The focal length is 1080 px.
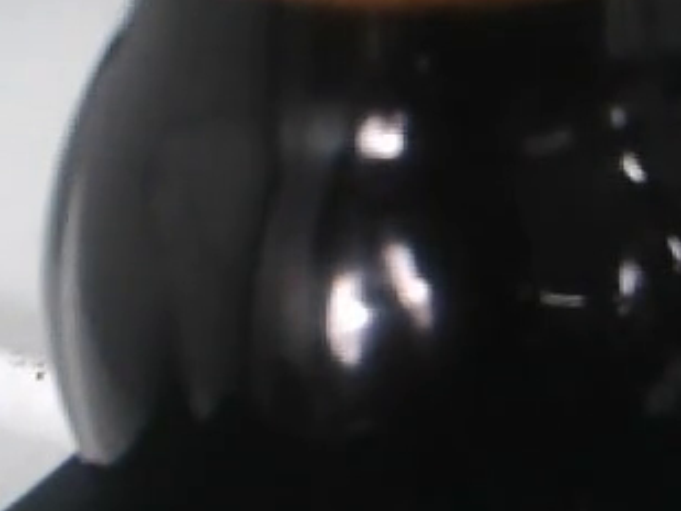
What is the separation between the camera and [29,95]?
0.439 m

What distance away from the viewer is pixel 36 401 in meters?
0.296

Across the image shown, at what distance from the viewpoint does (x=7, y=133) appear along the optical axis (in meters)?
0.419

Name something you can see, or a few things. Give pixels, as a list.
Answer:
- bottle (452, 285)

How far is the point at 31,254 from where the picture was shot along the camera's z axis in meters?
0.355

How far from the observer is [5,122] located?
1.396 feet
